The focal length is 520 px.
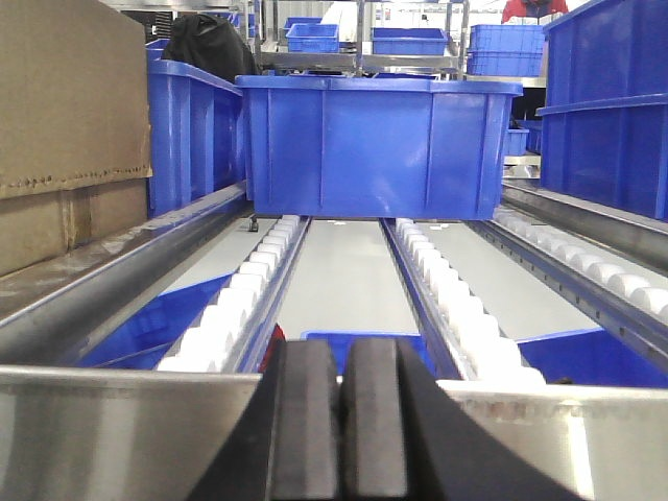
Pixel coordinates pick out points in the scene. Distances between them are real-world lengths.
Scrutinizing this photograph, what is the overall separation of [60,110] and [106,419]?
0.28m

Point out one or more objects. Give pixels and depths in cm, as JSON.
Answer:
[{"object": "blue bin", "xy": [376, 145], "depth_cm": 66.2}, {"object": "roller lane", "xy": [449, 292], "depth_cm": 37.3}]

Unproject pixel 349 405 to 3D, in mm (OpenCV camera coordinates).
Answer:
(3, 30, 90)

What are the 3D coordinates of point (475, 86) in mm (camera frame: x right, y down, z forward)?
(174, -181, 637)

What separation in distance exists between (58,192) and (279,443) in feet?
1.22

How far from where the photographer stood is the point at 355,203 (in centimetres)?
68.2

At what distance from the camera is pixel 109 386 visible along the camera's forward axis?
0.597 feet

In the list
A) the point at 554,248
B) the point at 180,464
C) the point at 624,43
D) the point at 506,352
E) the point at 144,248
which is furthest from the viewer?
the point at 624,43

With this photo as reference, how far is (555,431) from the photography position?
0.17 m

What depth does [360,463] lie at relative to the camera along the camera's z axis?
77 mm

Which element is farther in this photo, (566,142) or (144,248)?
(566,142)

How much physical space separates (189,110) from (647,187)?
22.91 inches

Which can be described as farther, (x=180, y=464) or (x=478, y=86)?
(x=478, y=86)

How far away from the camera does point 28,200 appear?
0.35 m

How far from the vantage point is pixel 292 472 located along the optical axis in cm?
7.4

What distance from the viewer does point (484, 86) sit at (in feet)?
2.08

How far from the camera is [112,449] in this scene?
0.18 metres

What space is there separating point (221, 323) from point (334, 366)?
22.0cm
